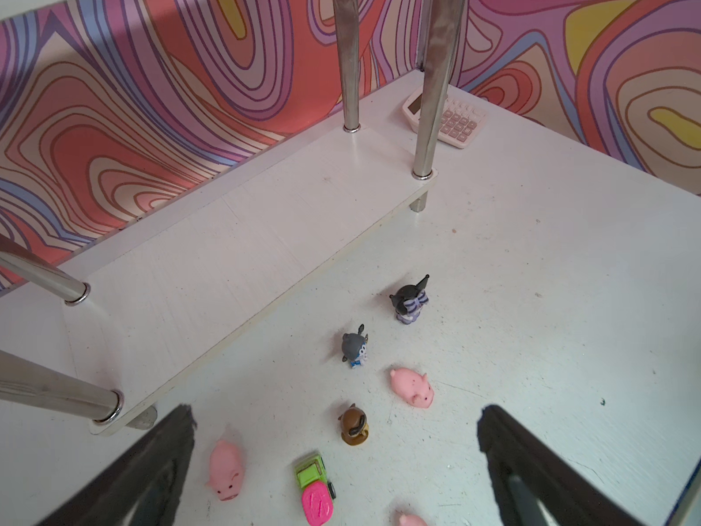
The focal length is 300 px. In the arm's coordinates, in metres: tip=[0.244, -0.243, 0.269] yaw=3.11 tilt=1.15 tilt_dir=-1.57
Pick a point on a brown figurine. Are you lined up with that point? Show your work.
Brown figurine: pixel (352, 420)
Going straight down, the gripper lands at: (354, 481)
Error right in the picture ≈ 0.001 m
Error up in the picture ≈ 0.043 m
Picture right, in the arm's axes = (cos(yaw), sin(yaw)) = (cos(3.11), sin(3.11)) = (-1.000, 0.032)
Picture up, in the arm's axes = (-sin(yaw), cos(yaw)) = (-0.032, -1.000)
Move = error right × picture right + error up × picture up = 0.001 × (-1.000, 0.032) + 0.043 × (-0.032, -1.000) = (-0.002, -0.043) m
Target = tip + move = (0.244, -0.243) + (-0.002, -0.043) = (0.242, -0.286) m
Distance to move = √((-0.002)² + (-0.043)²) = 0.043 m
Lined up (within 0.02 m)? 0.043 ≥ 0.02, so no
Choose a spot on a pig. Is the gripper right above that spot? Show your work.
Pig: pixel (411, 387)
Going straight down, the gripper lands at: (354, 481)
Error right in the picture ≈ 0.064 m
Error up in the picture ≈ 0.075 m
Picture right, in the arm's axes = (cos(yaw), sin(yaw)) = (cos(3.11), sin(3.11)) = (-1.000, 0.032)
Picture up, in the arm's axes = (-sin(yaw), cos(yaw)) = (-0.032, -1.000)
Move = error right × picture right + error up × picture up = 0.064 × (-1.000, 0.032) + 0.075 × (-0.032, -1.000) = (-0.066, -0.073) m
Target = tip + move = (0.244, -0.243) + (-0.066, -0.073) = (0.178, -0.316) m
Distance to move = √((-0.066)² + (-0.073)²) = 0.098 m
Lined up (within 0.02 m)? 0.098 ≥ 0.02, so no
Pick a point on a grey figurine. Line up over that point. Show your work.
Grey figurine: pixel (355, 341)
Going straight down, the gripper lands at: (354, 481)
Error right in the picture ≈ 0.006 m
Error up in the picture ≈ 0.117 m
Picture right, in the arm's axes = (cos(yaw), sin(yaw)) = (cos(3.11), sin(3.11)) = (-1.000, 0.032)
Picture up, in the arm's axes = (-sin(yaw), cos(yaw)) = (-0.032, -1.000)
Move = error right × picture right + error up × picture up = 0.006 × (-1.000, 0.032) + 0.117 × (-0.032, -1.000) = (-0.010, -0.117) m
Target = tip + move = (0.244, -0.243) + (-0.010, -0.117) = (0.234, -0.360) m
Distance to move = √((-0.010)² + (-0.117)²) = 0.117 m
Lined up already (within 0.02 m)? 0.117 ≥ 0.02, so no
